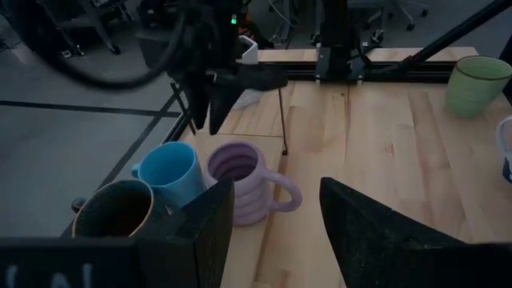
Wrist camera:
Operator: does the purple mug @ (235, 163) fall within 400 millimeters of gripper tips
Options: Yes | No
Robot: Yes
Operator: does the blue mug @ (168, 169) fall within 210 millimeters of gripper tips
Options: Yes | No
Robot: No
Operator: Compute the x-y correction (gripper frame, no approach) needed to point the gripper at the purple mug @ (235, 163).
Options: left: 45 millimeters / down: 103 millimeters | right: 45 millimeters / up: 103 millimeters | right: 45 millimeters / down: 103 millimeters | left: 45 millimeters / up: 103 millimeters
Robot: left: 45 millimeters / down: 103 millimeters
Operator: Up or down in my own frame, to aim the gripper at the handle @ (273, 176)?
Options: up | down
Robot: down
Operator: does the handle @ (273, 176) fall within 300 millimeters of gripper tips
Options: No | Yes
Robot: Yes
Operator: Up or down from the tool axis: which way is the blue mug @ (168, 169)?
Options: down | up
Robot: down
